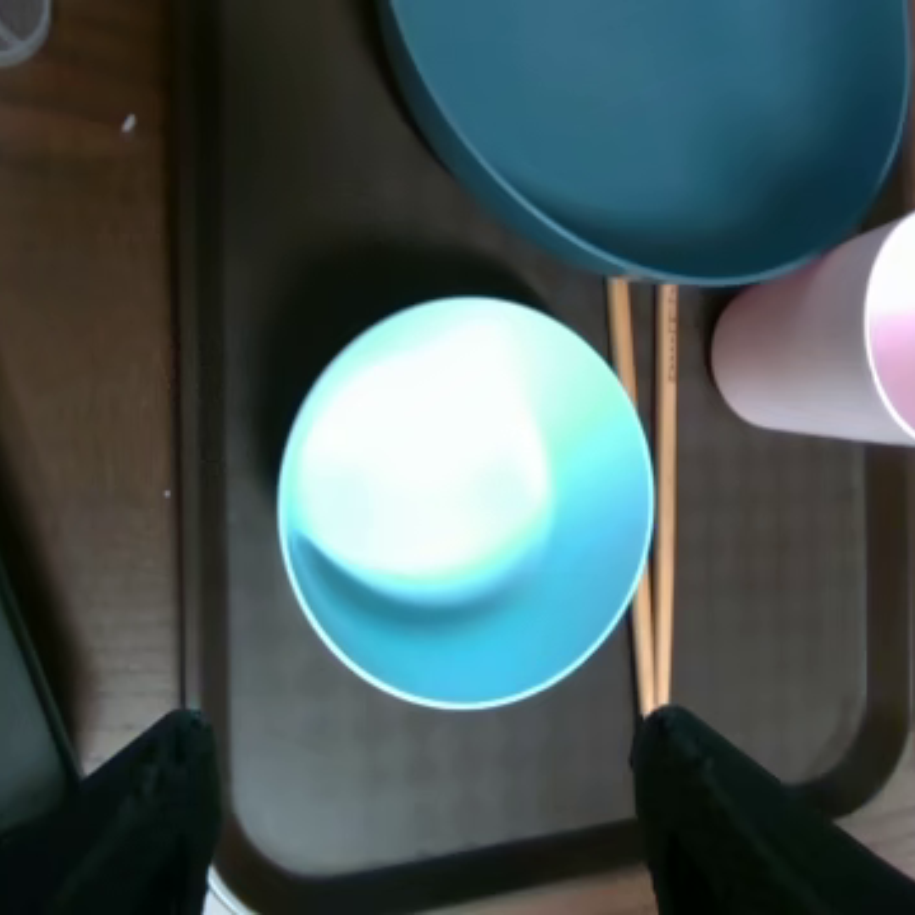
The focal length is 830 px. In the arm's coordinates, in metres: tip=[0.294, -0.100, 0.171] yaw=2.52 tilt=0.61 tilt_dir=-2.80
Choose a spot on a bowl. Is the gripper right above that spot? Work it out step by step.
Bowl: at (468, 461)
Spot straight below the gripper: (208, 581)
Gap right in the picture: about 0.086 m
Gap up in the picture: about 0.040 m
Picture right, in the arm's axes = (cos(yaw), sin(yaw)) = (cos(2.52), sin(2.52)) = (-0.813, 0.582)
Picture up, in the arm's axes = (-sin(yaw), cos(yaw)) = (-0.582, -0.813)
Move = gap right * picture right + gap up * picture up = 0.086 * (-0.813, 0.582) + 0.040 * (-0.582, -0.813) = (-0.093, 0.018) m
Target = tip + move = (0.294, -0.100) + (-0.093, 0.018) = (0.201, -0.082) m
Length of the move = sqrt((-0.093)^2 + 0.018^2) = 0.095 m
Lined up (within 0.02 m)? 0.095 >= 0.02, so no
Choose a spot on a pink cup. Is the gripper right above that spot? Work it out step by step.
Pink cup: at (903, 334)
Spot straight below the gripper: (208, 581)
Gap right in the picture: about 0.238 m
Gap up in the picture: about 0.088 m
Picture right, in the arm's axes = (cos(yaw), sin(yaw)) = (cos(2.52), sin(2.52)) = (-0.813, 0.582)
Picture up, in the arm's axes = (-sin(yaw), cos(yaw)) = (-0.582, -0.813)
Move = gap right * picture right + gap up * picture up = 0.238 * (-0.813, 0.582) + 0.088 * (-0.582, -0.813) = (-0.245, 0.067) m
Target = tip + move = (0.294, -0.100) + (-0.245, 0.067) = (0.049, -0.033) m
Length of the move = sqrt((-0.245)^2 + 0.067^2) = 0.254 m
Lined up (within 0.02 m)? 0.254 >= 0.02, so no
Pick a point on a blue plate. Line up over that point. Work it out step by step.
Blue plate: at (664, 130)
Spot straight below the gripper: (208, 581)
Gap right in the picture: about 0.163 m
Gap up in the picture: about 0.167 m
Picture right, in the arm's axes = (cos(yaw), sin(yaw)) = (cos(2.52), sin(2.52)) = (-0.813, 0.582)
Picture up, in the arm's axes = (-sin(yaw), cos(yaw)) = (-0.582, -0.813)
Move = gap right * picture right + gap up * picture up = 0.163 * (-0.813, 0.582) + 0.167 * (-0.582, -0.813) = (-0.230, -0.041) m
Target = tip + move = (0.294, -0.100) + (-0.230, -0.041) = (0.064, -0.141) m
Length of the move = sqrt((-0.230)^2 + (-0.041)^2) = 0.234 m
Lined up before the move (within 0.02 m)? 0.234 >= 0.02, so no
